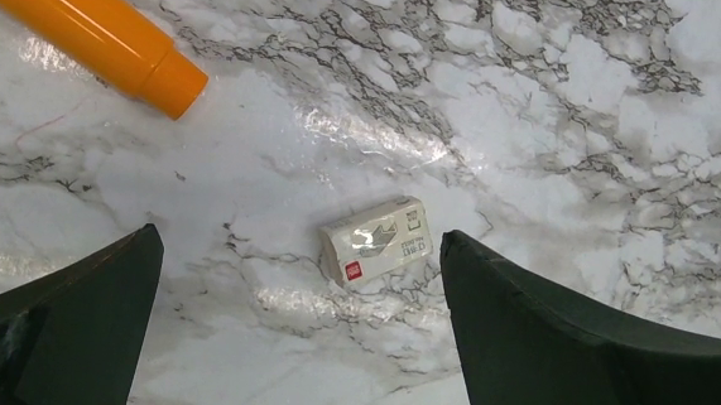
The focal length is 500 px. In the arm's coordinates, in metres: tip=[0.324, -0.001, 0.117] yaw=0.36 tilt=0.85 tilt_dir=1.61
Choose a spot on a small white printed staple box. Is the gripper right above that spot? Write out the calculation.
Small white printed staple box: at (376, 241)
Going straight down, the gripper lands at: (238, 200)
Offset right in the picture ≈ 0.068 m
Offset up in the picture ≈ -0.022 m
Picture right, in the arm's axes = (cos(yaw), sin(yaw)) = (cos(0.36), sin(0.36)) = (0.936, 0.352)
Picture up, in the arm's axes = (-sin(yaw), cos(yaw)) = (-0.352, 0.936)
Move = offset right * picture right + offset up * picture up = 0.068 * (0.936, 0.352) + (-0.022) * (-0.352, 0.936) = (0.071, 0.003) m
Target = tip + move = (0.324, -0.001) + (0.071, 0.003) = (0.395, 0.002) m
Distance to move = sqrt(0.071^2 + 0.003^2) = 0.071 m
Lined up (within 0.02 m)? 0.071 >= 0.02, so no
